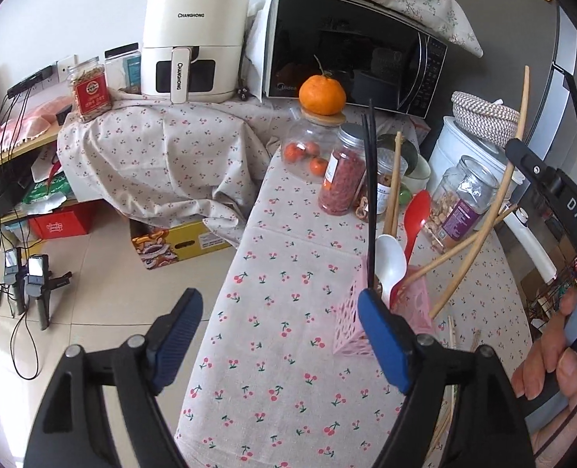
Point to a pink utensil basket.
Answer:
(352, 317)

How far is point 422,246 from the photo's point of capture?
0.383 m

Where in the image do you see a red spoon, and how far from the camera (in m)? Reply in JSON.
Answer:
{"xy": [417, 219], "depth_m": 0.205}

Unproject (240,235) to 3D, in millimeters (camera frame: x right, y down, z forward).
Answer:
(-125, 4, 621)

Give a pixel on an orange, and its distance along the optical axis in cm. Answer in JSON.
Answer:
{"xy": [322, 95], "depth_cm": 34.2}

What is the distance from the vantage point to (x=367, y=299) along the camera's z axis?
0.107 metres

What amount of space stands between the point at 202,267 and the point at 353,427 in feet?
1.872

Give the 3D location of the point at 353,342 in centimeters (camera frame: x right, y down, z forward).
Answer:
(6.5, 10.7, 21.3)

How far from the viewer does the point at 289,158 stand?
450mm

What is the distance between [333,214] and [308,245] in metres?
0.083

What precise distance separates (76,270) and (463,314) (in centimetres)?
99.5

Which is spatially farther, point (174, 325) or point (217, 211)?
point (217, 211)

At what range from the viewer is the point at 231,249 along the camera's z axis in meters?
0.704

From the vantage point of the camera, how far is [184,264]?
64.4 centimetres

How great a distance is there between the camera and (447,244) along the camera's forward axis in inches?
14.03

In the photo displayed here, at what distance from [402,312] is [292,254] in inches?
6.57

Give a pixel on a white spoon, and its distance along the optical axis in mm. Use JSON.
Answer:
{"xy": [391, 258], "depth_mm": 198}

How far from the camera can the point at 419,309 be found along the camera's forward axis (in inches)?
8.08

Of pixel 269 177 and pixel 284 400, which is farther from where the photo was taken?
pixel 269 177

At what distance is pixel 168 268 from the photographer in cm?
62.6

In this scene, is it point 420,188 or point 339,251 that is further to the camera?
point 420,188
